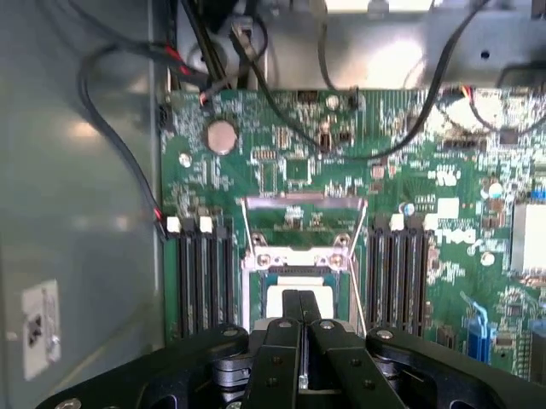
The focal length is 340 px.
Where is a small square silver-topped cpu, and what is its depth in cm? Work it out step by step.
Location: (530, 216)
Opposite edges: (528, 204), (528, 272)
Size in pixels = 272 - 204 = 68 px
Physical size: about 4.3 cm
Distance = focal length * physical size / size in pixels = 340 * 4.3 / 68 = 21.5 cm
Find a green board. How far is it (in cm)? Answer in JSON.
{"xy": [440, 178], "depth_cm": 21.4}
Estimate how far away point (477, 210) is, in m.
0.21
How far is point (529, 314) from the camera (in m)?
0.22
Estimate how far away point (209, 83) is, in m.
0.19
